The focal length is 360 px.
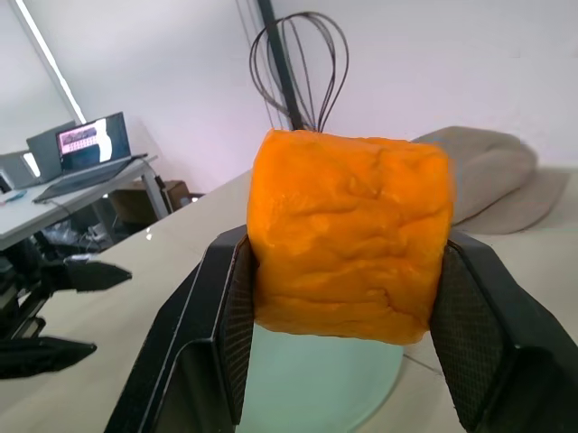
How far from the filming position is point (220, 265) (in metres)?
0.075

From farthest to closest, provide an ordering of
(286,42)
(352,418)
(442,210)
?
(286,42) > (352,418) > (442,210)

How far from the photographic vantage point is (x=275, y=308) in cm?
8.6

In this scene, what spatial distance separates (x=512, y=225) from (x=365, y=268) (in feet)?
1.327

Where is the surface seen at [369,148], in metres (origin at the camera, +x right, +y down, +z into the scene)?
(0.021, -0.017, 0.087)

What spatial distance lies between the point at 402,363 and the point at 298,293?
255 millimetres

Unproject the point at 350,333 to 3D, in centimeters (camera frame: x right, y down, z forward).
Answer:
(1.6, 2.9, 8.7)

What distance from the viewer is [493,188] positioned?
44.0 cm

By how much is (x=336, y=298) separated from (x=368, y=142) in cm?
4.1

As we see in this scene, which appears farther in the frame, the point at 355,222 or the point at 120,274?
the point at 120,274

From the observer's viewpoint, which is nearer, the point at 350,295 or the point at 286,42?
the point at 350,295

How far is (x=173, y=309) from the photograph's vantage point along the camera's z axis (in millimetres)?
66

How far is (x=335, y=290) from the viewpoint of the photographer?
83 millimetres

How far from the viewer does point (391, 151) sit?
0.085 meters

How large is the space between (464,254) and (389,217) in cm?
1.8

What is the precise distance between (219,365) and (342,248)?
0.118ft

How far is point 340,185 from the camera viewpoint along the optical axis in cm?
7.9

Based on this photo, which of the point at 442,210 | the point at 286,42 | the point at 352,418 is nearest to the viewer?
the point at 442,210

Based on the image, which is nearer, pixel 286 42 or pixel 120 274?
pixel 120 274

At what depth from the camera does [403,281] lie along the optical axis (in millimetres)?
82

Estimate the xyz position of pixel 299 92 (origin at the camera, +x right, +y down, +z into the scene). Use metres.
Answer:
(0.036, -0.302, 0.868)

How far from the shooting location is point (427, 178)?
0.079 metres
